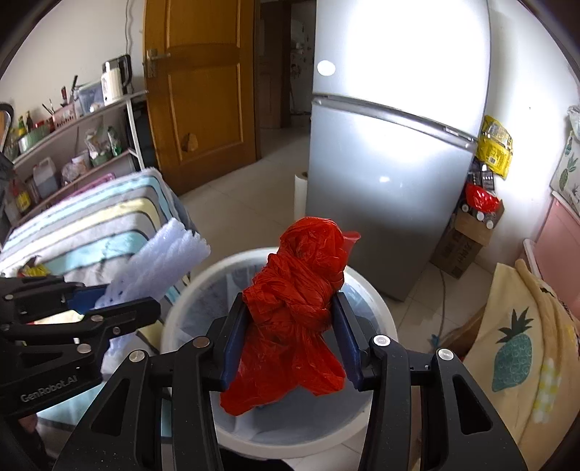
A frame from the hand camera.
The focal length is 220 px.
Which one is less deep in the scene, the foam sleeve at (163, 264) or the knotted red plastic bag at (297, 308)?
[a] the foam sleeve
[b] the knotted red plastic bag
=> b
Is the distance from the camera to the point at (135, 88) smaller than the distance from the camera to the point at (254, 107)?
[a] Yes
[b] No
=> a
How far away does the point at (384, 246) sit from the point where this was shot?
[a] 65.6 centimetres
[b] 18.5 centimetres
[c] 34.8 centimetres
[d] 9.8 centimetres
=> a
